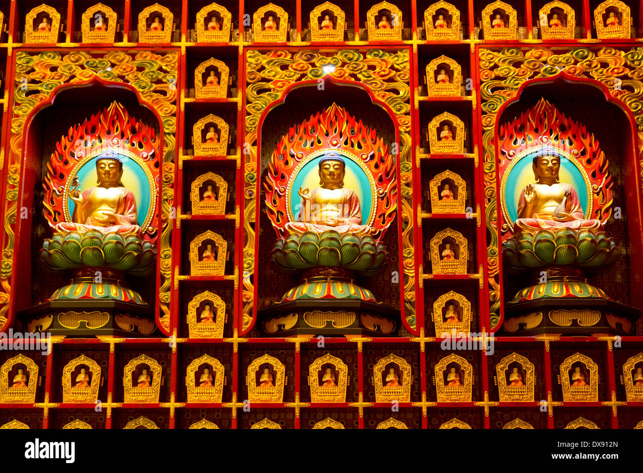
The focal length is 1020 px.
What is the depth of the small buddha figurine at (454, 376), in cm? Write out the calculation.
Edges: (453, 366), (453, 387)
Real size ~ 18.8 cm
Apparent size = 387 - 366 = 21 px
Depth = focal length * real size / apparent size = 1020 * 18.8 / 21 = 913.1 cm
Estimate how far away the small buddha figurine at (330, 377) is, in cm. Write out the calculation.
Edges: (329, 367), (329, 388)
Real size ~ 18.0 cm
Apparent size = 388 - 367 = 21 px
Depth = focal length * real size / apparent size = 1020 * 18.0 / 21 = 874.3 cm
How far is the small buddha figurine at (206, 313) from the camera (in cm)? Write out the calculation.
Edges: (207, 303), (207, 324)
Real size ~ 18.6 cm
Apparent size = 324 - 303 = 21 px
Depth = focal length * real size / apparent size = 1020 * 18.6 / 21 = 903.4 cm
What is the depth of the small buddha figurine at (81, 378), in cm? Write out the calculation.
Edges: (81, 367), (81, 389)
Real size ~ 18.7 cm
Apparent size = 389 - 367 = 22 px
Depth = focal length * real size / apparent size = 1020 * 18.7 / 22 = 867.0 cm
